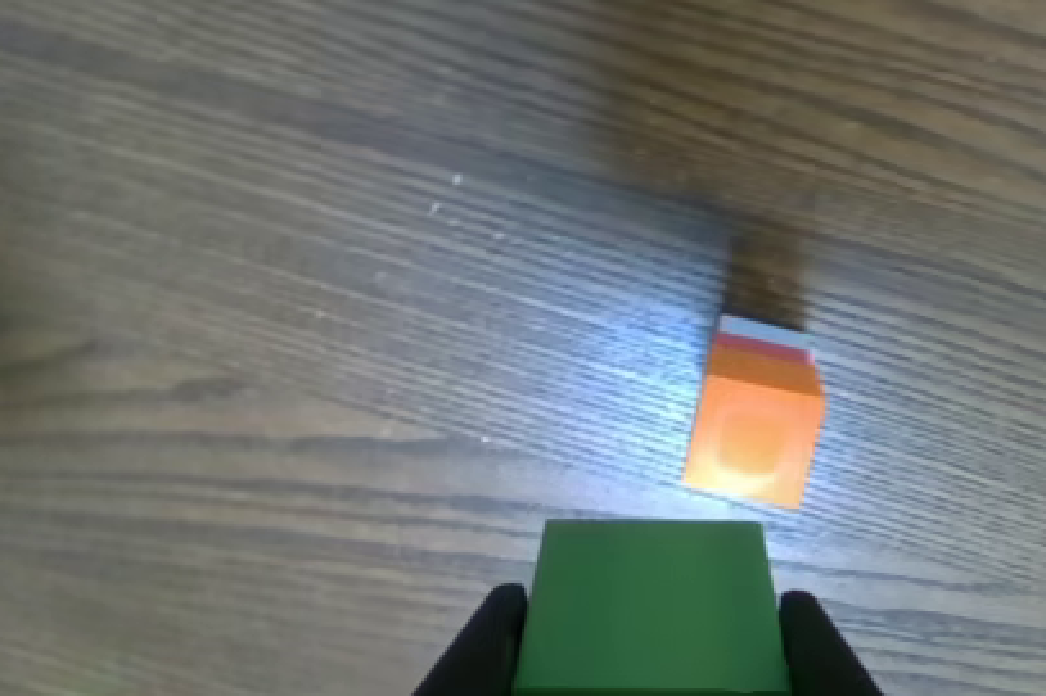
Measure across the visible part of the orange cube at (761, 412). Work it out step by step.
Actual size ≈ 2.8 cm
Opposite edges: (702, 400), (817, 424)
Size in the image = √((817 − 702)² + (424 − 400)²) = 117 px
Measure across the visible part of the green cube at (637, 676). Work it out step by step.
Actual size ≈ 2.5 cm
Opposite edges: (517, 676), (787, 676)
Size in the image = 787 − 517 = 270 px
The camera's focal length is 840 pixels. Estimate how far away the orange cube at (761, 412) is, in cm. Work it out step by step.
Depth = focal length × actual size / size in the image = 840 × 2.8 / 117 = 20.1 cm
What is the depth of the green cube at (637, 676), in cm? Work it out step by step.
Depth = focal length × actual size / size in the image = 840 × 2.5 / 270 = 7.8 cm
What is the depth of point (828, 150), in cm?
23.4
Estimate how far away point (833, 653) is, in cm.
7.6
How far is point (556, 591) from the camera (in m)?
0.086
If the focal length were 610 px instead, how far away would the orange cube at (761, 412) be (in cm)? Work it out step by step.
Depth = focal length × actual size / size in the image = 610 × 2.8 / 117 = 14.6 cm
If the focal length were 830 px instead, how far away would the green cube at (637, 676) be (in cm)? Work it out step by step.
Depth = focal length × actual size / size in the image = 830 × 2.5 / 270 = 7.7 cm
